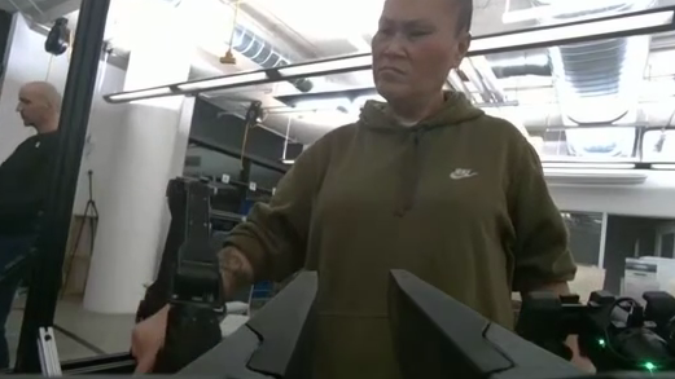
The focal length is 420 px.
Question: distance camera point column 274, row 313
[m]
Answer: 0.078 m

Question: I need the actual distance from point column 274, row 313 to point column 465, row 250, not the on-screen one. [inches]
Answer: 20.4 in

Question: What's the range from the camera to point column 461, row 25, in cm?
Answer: 65.4 cm

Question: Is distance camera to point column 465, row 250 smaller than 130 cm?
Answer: Yes

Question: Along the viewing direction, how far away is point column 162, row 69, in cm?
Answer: 377.4 cm

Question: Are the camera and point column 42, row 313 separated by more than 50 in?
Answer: No

